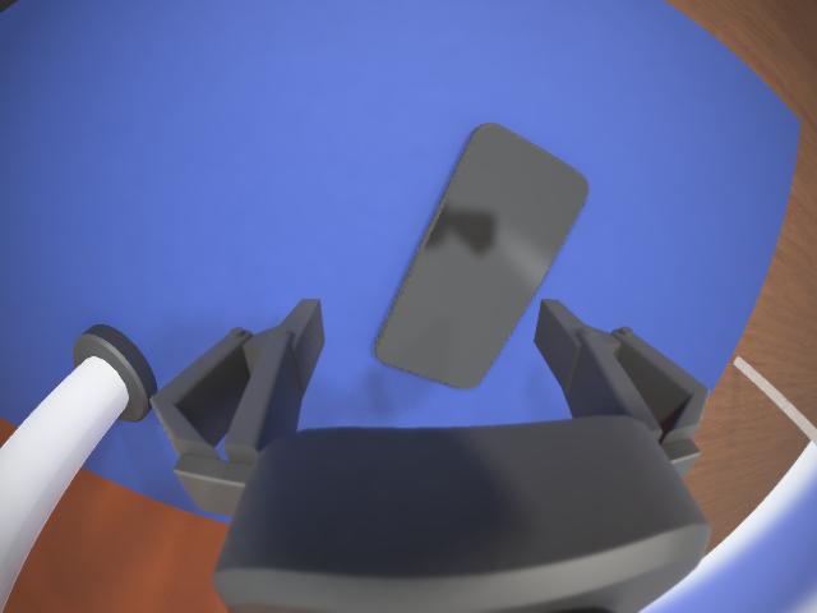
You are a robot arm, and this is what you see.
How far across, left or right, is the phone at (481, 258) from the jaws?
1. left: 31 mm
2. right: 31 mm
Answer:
2.
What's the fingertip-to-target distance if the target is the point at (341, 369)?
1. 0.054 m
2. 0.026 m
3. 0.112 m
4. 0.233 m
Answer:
3.
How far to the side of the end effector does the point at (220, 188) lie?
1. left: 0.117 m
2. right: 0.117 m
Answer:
1.
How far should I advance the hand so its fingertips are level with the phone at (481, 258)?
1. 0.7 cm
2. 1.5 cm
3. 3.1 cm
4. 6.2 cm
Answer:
4.
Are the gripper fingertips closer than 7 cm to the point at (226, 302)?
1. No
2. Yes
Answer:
1.
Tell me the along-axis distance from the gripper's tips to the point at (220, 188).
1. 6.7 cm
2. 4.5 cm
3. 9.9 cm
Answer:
1.
